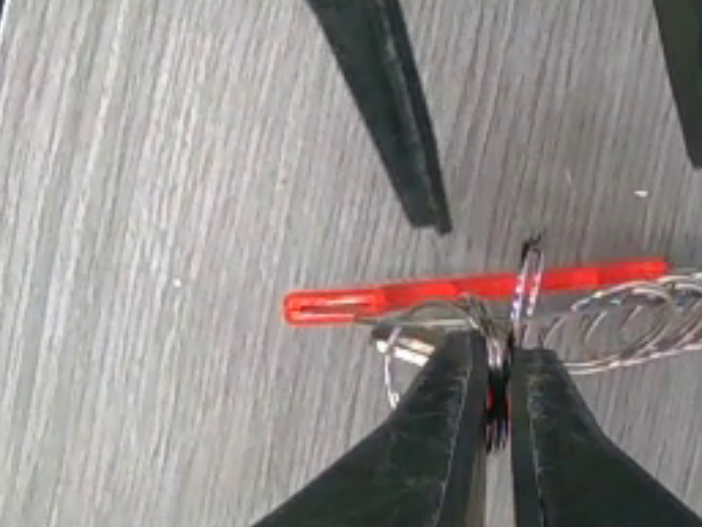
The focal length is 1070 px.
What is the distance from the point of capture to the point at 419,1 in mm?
279

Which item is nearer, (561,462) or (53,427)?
(561,462)

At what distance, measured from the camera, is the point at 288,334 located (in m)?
0.29

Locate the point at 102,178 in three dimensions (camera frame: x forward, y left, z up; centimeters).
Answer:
(28.8, 6.3, 2.2)

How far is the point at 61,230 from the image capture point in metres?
0.29

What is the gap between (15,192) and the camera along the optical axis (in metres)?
0.29

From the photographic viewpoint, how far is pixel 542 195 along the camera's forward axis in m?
0.28

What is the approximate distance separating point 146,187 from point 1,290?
0.151ft

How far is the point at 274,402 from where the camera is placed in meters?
0.29

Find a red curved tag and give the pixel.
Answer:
(416, 293)

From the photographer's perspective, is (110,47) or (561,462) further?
(110,47)

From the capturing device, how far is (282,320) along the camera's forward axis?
28.8cm

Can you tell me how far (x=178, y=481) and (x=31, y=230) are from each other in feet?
0.25

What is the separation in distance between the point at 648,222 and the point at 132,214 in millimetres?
136

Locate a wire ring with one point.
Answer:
(501, 350)

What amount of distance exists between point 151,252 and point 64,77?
50 mm

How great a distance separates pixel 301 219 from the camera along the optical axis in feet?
0.94

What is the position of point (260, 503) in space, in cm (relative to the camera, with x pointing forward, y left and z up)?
(29.2, 2.3, -6.4)
